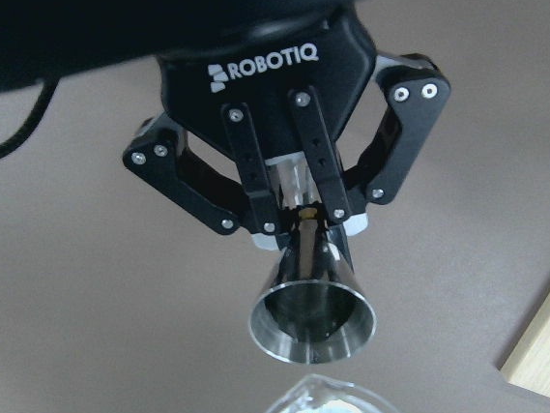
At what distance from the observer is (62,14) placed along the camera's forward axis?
0.087 m

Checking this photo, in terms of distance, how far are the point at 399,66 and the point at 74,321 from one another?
0.391m

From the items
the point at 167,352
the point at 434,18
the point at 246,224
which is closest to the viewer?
the point at 246,224

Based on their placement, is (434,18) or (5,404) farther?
(5,404)

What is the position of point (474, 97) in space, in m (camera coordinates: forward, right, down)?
(0.369, 0.166, -0.091)

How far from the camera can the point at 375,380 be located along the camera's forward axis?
0.449 m

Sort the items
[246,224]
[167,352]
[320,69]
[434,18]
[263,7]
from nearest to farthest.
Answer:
1. [263,7]
2. [320,69]
3. [246,224]
4. [434,18]
5. [167,352]

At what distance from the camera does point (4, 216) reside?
0.399 metres

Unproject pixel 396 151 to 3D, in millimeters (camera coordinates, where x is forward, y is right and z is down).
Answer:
(174, 48, -22)

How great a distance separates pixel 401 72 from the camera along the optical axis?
16.0cm

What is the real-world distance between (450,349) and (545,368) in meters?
0.091

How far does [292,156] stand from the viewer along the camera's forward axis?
0.178 metres

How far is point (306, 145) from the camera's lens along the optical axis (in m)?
0.167

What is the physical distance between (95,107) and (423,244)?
0.309 meters

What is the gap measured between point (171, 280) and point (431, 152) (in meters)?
0.261

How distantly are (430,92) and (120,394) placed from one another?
16.84 inches

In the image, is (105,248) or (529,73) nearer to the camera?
(529,73)

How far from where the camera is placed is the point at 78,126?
0.376 m

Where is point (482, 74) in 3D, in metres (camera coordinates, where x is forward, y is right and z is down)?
(0.364, 0.171, -0.108)

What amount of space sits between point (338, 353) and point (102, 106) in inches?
11.42

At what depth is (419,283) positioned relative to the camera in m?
0.418

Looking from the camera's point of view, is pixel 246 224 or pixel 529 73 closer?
pixel 246 224

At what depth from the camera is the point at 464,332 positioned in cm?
43.3
